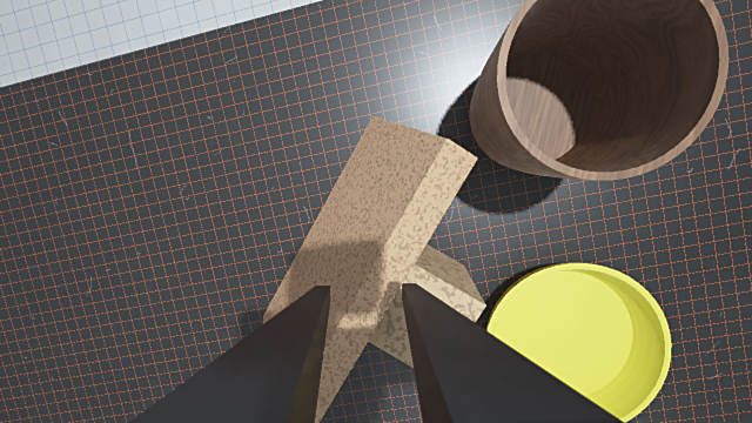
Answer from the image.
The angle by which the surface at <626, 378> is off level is 66 degrees.
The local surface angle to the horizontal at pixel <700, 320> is 0 degrees.
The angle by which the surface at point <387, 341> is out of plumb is 90 degrees.
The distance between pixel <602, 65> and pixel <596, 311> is 15.8 cm.
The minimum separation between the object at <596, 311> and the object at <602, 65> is 5.7 cm.
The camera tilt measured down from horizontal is 82 degrees.
